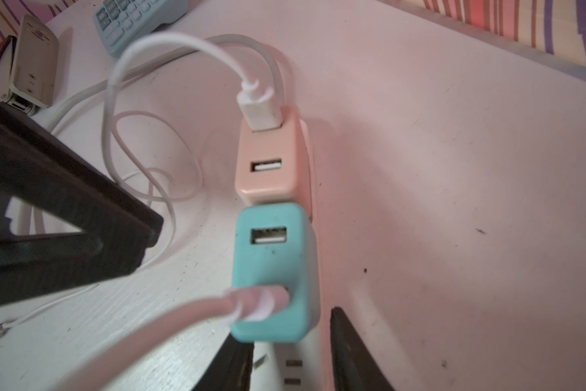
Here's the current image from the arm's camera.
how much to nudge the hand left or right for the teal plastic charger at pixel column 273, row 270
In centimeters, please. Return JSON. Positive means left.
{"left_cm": 0.8}

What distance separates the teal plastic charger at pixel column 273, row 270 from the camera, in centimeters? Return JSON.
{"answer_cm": 7.6}

